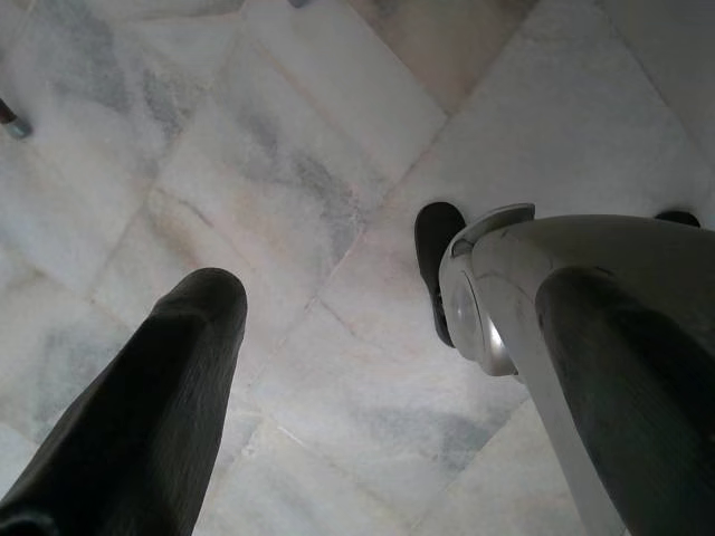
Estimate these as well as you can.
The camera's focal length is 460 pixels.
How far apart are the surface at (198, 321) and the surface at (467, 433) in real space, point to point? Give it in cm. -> 62.7 cm
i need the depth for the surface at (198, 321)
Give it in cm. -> 7.6 cm
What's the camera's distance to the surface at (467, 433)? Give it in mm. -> 634 mm
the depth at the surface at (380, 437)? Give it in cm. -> 64.4 cm
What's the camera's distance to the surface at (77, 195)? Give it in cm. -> 63.4 cm
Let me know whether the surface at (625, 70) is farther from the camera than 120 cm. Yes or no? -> no
